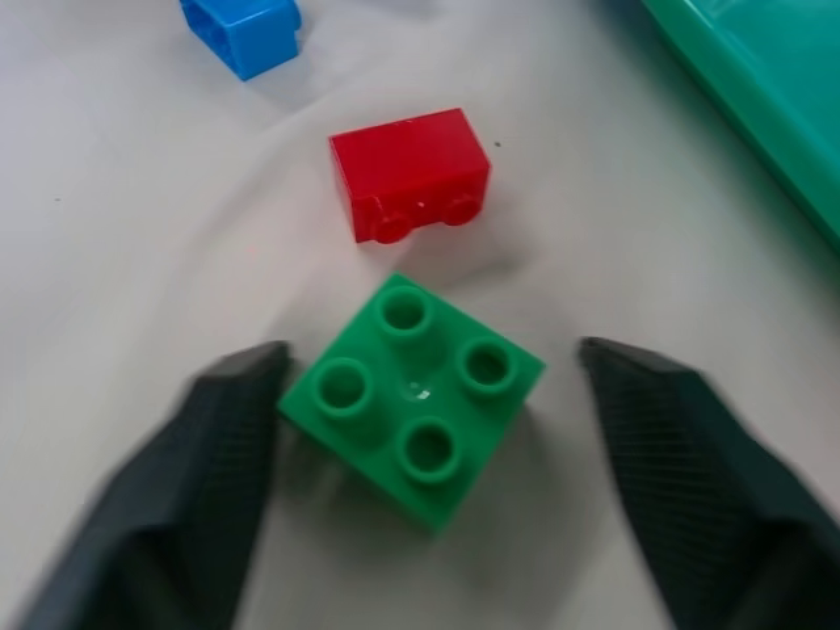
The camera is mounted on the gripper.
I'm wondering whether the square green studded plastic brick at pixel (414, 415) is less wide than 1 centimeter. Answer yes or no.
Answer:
no
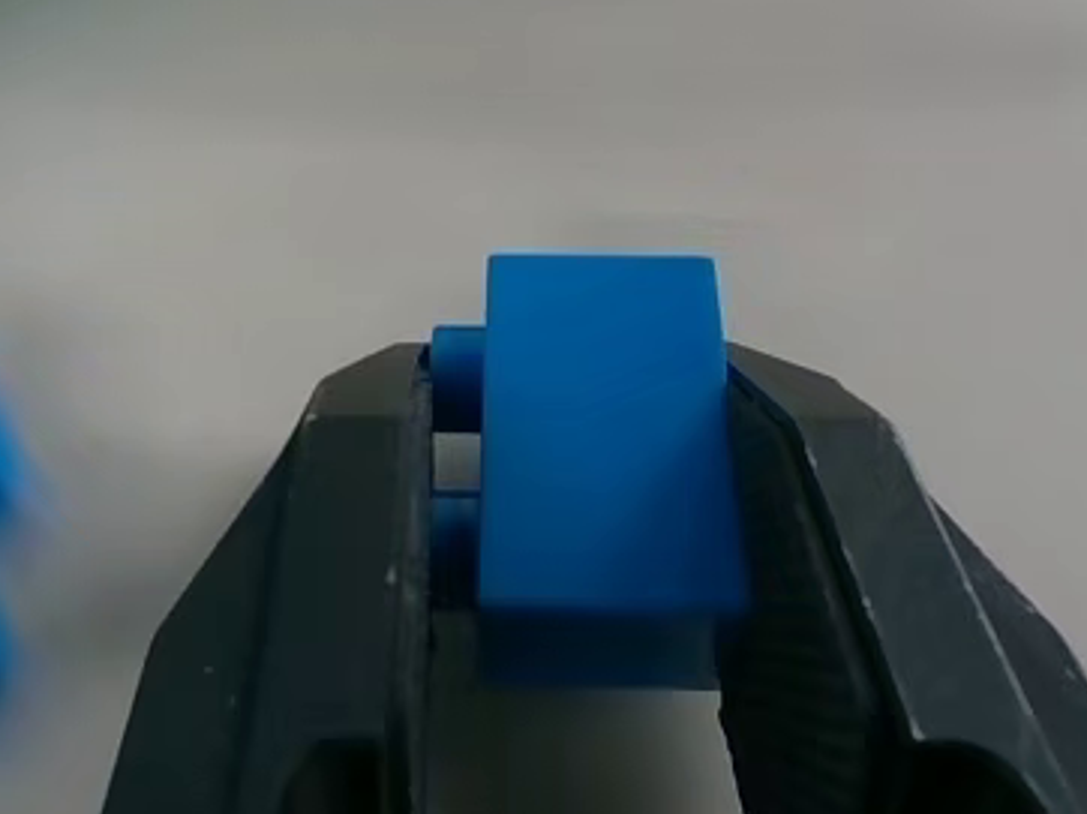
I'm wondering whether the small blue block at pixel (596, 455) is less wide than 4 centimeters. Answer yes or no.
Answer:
yes
